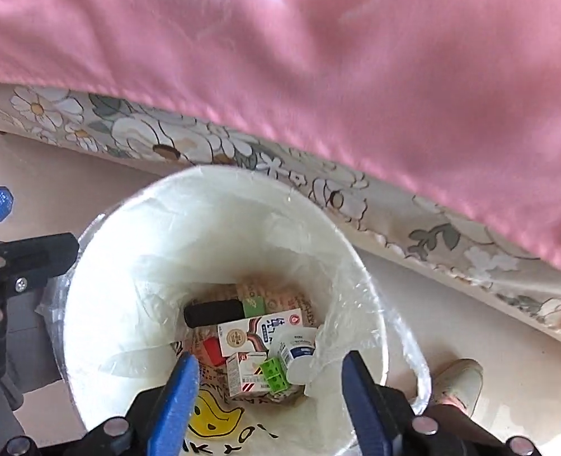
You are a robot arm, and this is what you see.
Q: Is it the case that the floral sheet located at (x=172, y=134) lies farther from the camera than the small white bottle located at (x=300, y=354)?
A) Yes
B) No
A: B
Q: Depth to the pink blanket located at (x=383, y=24), please.
A) 15.5 centimeters
B) 8.9 centimeters
A: B
Q: Please tell me the depth of the surface at (x=221, y=27) as seen from the camera.
A) 17.3 centimeters
B) 7.0 centimeters
C) 11.0 centimeters
D) 27.4 centimeters
A: C
